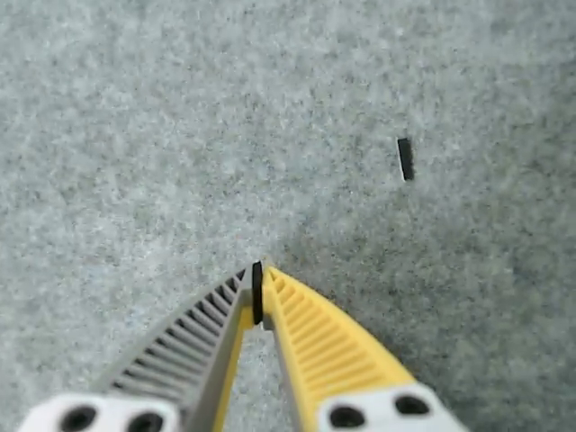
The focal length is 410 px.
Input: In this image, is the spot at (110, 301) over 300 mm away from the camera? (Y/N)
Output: N
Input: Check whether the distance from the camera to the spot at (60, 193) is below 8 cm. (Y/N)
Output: N
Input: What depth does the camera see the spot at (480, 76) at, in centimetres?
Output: about 12.8 cm
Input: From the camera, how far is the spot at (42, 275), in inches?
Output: about 6.1 in
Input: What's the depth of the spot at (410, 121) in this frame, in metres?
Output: about 0.132 m
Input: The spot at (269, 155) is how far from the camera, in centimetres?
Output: about 13.9 cm
